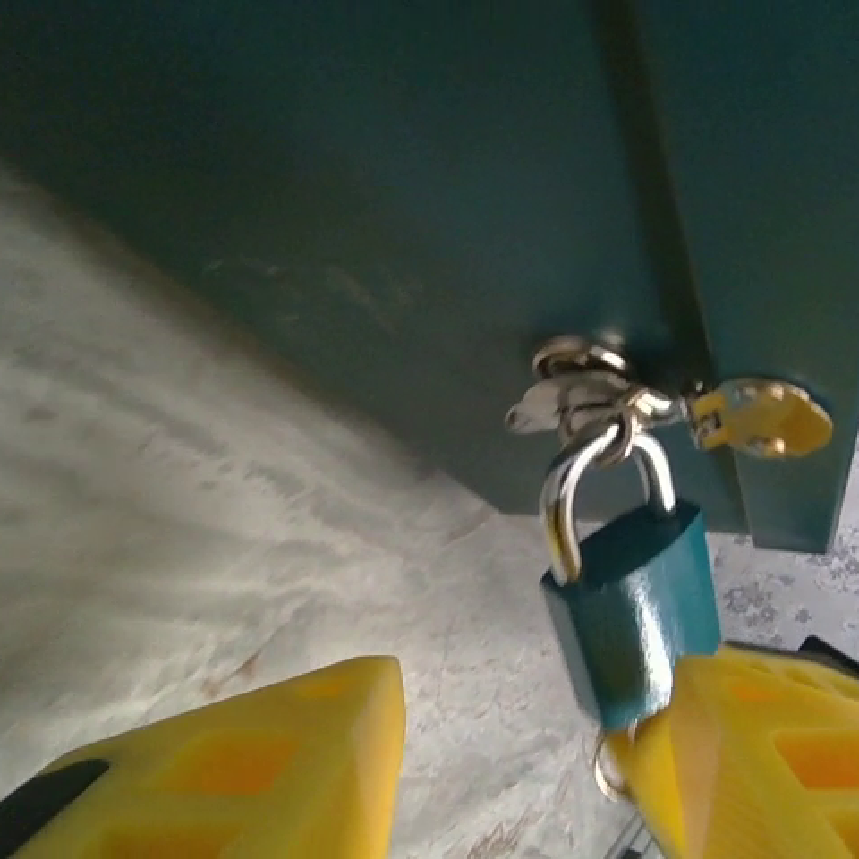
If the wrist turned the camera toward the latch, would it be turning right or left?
right

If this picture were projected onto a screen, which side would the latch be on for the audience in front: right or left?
right

